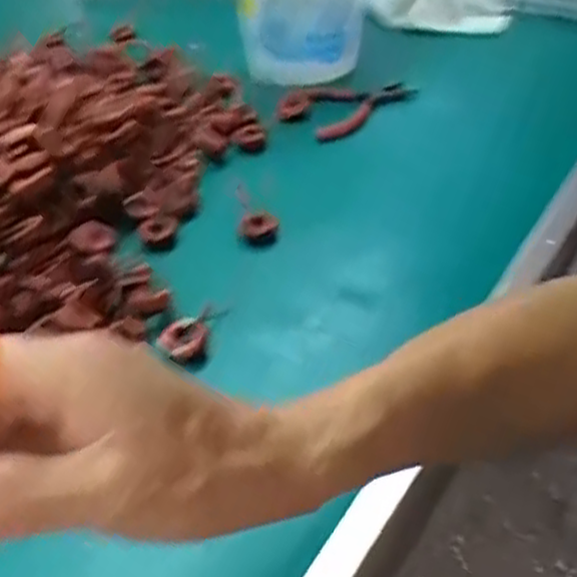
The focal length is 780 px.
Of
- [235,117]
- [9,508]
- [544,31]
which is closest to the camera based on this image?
[9,508]

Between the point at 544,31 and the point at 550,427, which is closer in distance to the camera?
the point at 550,427

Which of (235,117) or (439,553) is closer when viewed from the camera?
(235,117)

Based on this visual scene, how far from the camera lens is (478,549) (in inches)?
44.97

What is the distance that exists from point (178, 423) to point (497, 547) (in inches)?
39.92

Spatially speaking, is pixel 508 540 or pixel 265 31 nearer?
pixel 265 31

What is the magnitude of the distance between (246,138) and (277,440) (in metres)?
0.41

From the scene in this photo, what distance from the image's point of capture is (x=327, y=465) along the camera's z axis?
27.6 cm

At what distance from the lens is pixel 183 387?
24.8 cm

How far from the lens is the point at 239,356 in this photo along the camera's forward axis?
0.47 meters

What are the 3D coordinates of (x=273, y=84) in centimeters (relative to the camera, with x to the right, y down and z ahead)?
(-1.4, -19.2, 72.7)

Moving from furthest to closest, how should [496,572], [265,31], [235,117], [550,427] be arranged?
[496,572]
[265,31]
[235,117]
[550,427]

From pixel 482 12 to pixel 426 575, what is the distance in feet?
2.47

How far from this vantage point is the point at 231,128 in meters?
0.64

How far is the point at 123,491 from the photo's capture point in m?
0.23

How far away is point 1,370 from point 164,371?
0.167ft

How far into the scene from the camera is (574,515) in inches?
46.55

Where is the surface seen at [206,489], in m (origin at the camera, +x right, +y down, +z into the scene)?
(-0.026, 0.064, 0.247)

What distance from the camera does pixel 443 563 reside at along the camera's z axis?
3.698ft

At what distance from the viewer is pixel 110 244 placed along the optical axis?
1.616ft

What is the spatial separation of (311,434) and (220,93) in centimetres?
46.6

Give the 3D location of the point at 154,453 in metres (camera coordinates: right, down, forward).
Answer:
(-0.041, 0.051, 0.238)

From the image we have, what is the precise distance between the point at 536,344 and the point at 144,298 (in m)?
0.25
